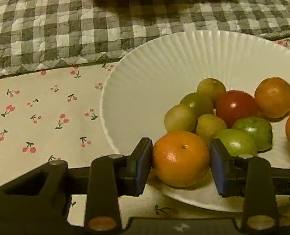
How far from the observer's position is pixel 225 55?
275 mm

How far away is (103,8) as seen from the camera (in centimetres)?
31.7

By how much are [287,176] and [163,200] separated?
0.12m

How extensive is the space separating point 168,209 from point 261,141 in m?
0.09

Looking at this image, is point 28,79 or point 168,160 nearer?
point 168,160

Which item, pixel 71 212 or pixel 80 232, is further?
pixel 71 212

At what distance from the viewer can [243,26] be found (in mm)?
318

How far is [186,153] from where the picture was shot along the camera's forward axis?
140 millimetres

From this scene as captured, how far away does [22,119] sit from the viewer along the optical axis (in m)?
0.26

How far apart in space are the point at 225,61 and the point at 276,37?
0.10 meters

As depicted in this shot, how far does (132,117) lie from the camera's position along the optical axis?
0.22m

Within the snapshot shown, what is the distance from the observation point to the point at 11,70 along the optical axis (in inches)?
11.64

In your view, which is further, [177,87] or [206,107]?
[177,87]

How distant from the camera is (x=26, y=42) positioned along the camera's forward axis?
29.8 centimetres

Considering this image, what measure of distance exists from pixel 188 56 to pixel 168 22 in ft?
0.22

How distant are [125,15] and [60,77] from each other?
4.32 inches

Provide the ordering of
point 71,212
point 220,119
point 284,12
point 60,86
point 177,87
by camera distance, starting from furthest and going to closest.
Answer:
1. point 284,12
2. point 60,86
3. point 177,87
4. point 220,119
5. point 71,212

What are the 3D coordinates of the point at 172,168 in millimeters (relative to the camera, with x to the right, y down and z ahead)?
(14, 27, 139)

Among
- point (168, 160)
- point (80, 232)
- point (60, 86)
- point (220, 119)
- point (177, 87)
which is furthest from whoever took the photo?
point (60, 86)

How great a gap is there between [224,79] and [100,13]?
0.17 meters

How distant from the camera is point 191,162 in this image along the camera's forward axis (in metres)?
0.14

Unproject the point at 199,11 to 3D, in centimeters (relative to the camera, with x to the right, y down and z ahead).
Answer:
(6.9, -13.7, 32.5)

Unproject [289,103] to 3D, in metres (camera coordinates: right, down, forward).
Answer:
(0.127, -0.010, 0.213)
